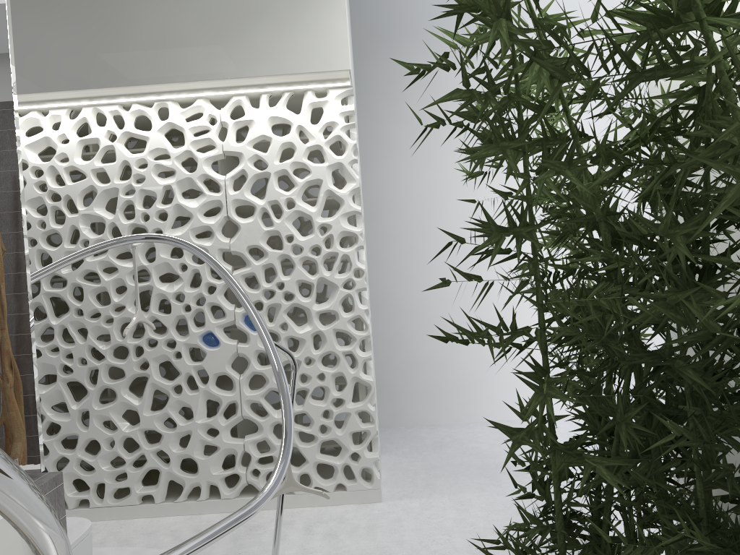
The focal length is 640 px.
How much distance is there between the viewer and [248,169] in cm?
478

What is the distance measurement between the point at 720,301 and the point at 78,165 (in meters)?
4.52

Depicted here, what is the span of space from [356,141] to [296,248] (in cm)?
238

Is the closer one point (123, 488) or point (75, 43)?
point (75, 43)

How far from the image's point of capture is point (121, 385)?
189 inches

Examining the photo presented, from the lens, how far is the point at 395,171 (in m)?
7.04

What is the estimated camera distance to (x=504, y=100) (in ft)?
5.72

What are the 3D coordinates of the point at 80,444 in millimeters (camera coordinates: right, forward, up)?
(-2174, 4814, -1257)

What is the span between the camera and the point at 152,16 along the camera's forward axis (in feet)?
14.4

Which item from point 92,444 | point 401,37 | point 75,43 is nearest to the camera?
point 75,43

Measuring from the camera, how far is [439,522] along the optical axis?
171 inches

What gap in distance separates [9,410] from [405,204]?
198 inches

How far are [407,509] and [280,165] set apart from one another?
2680 mm

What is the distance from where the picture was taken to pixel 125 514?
190 inches

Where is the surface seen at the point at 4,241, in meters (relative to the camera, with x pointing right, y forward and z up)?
(-1.45, 2.55, 0.14)

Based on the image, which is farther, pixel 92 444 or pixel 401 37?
pixel 401 37

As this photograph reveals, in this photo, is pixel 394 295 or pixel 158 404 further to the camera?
pixel 394 295

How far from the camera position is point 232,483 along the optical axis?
5169 mm

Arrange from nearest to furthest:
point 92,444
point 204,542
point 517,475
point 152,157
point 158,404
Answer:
point 204,542
point 152,157
point 517,475
point 92,444
point 158,404

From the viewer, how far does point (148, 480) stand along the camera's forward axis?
5.40 metres

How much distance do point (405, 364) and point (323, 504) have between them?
248 cm

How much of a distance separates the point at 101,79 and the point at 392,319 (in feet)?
12.6

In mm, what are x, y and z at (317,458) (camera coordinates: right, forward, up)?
(-392, 4797, -1355)
